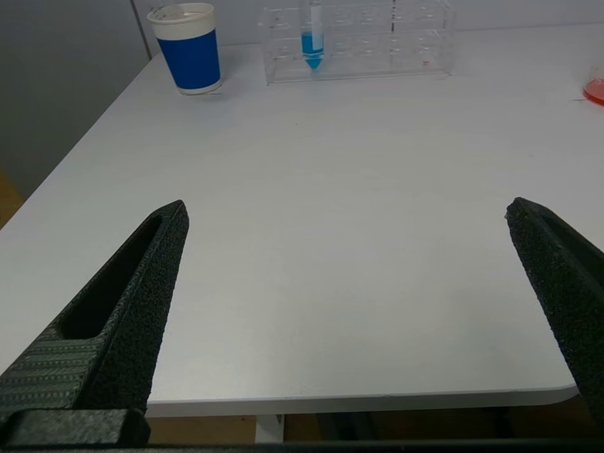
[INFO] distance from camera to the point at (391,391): 210mm
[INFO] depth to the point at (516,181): 327mm
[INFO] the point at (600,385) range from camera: 78mm
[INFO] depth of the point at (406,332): 235mm
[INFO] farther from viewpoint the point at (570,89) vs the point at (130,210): the point at (570,89)
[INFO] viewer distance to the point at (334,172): 364mm
